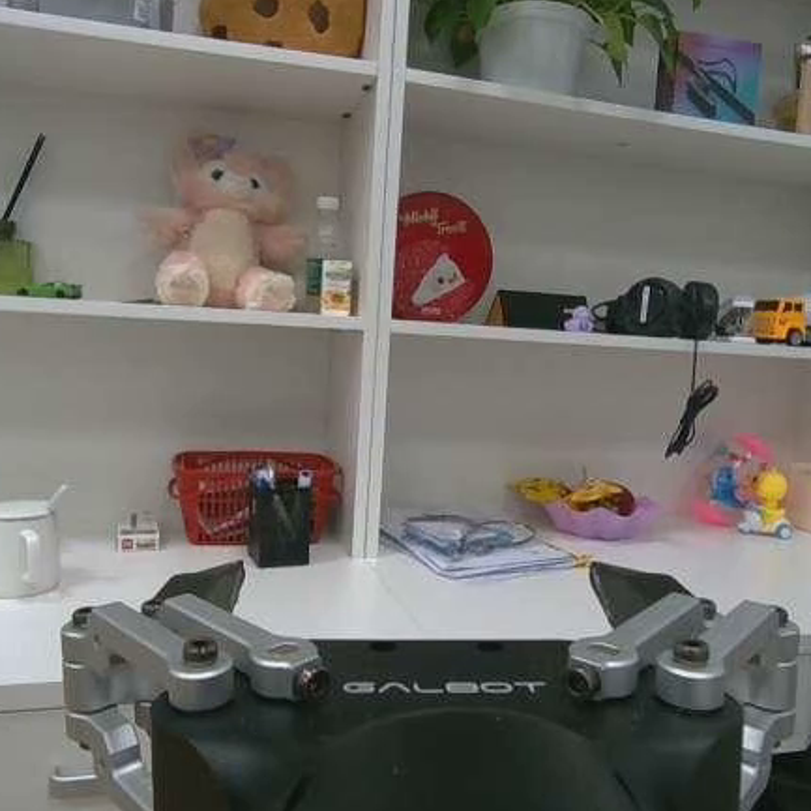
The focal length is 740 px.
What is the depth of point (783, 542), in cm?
129.8
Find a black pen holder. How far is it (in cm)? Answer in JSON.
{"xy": [281, 514], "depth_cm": 100.3}
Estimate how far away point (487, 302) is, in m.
1.327
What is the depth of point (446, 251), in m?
1.218
